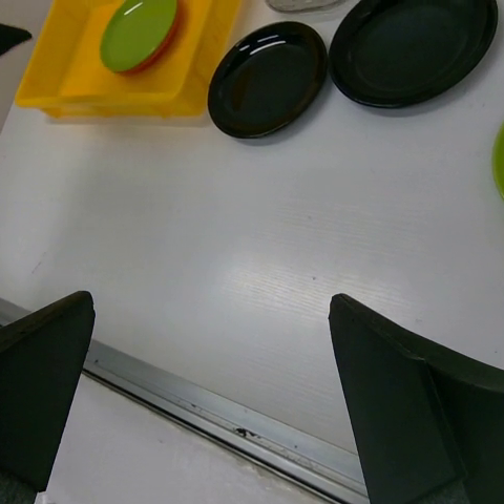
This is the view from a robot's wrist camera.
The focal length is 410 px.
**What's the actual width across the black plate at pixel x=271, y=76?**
Just about 148 mm.

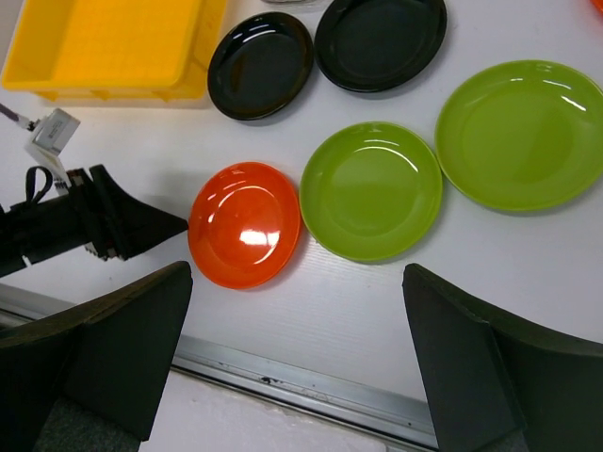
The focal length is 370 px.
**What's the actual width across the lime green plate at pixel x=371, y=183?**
Just about 150 mm.

